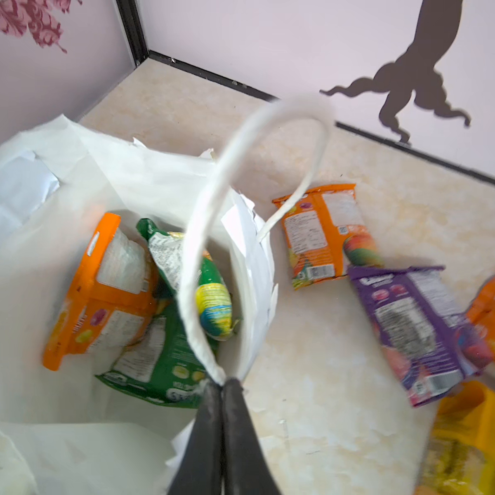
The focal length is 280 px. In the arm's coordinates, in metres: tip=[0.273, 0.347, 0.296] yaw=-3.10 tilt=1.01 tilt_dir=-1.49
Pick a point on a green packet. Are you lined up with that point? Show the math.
Green packet: pixel (161, 369)
Where the gripper would land if it went straight down: (234, 407)
Gap right in the picture ≈ -0.081 m
Gap up in the picture ≈ 0.035 m
Picture right, in the arm's axes = (cos(yaw), sin(yaw)) = (cos(-3.10), sin(-3.10)) = (-0.999, -0.042)
Picture up, in the arm's axes = (-sin(yaw), cos(yaw)) = (0.042, -0.999)
Move = gap right · picture right + gap up · picture up = -0.081 · (-0.999, -0.042) + 0.035 · (0.042, -0.999) = (0.082, -0.032) m
Target = tip + move = (0.273, 0.347) + (0.082, -0.032) = (0.355, 0.315) m
Distance to move = √(0.082² + (-0.032)²) = 0.088 m
Lined up (within 0.02 m)? 0.088 ≥ 0.02, so no
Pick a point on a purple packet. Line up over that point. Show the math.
Purple packet: pixel (411, 330)
Where the gripper would land if it went straight down: (234, 407)
Gap right in the picture ≈ 0.208 m
Gap up in the picture ≈ 0.068 m
Picture right, in the arm's axes = (cos(yaw), sin(yaw)) = (cos(-3.10), sin(-3.10)) = (-0.999, -0.042)
Picture up, in the arm's axes = (-sin(yaw), cos(yaw)) = (0.042, -0.999)
Move = gap right · picture right + gap up · picture up = 0.208 · (-0.999, -0.042) + 0.068 · (0.042, -0.999) = (-0.205, -0.077) m
Target = tip + move = (0.273, 0.347) + (-0.205, -0.077) = (0.068, 0.270) m
Distance to move = √((-0.205)² + (-0.077)²) = 0.219 m
Lined up already (within 0.02 m)? 0.219 ≥ 0.02, so no
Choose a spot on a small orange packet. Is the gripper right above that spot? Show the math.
Small orange packet: pixel (325, 236)
Where the gripper would land if it went straight down: (234, 407)
Gap right in the picture ≈ 0.136 m
Gap up in the picture ≈ 0.194 m
Picture right, in the arm's axes = (cos(yaw), sin(yaw)) = (cos(-3.10), sin(-3.10)) = (-0.999, -0.042)
Picture up, in the arm's axes = (-sin(yaw), cos(yaw)) = (0.042, -0.999)
Move = gap right · picture right + gap up · picture up = 0.136 · (-0.999, -0.042) + 0.194 · (0.042, -0.999) = (-0.128, -0.200) m
Target = tip + move = (0.273, 0.347) + (-0.128, -0.200) = (0.145, 0.147) m
Distance to move = √((-0.128)² + (-0.200)²) = 0.237 m
Lined up (within 0.02 m)? 0.237 ≥ 0.02, so no
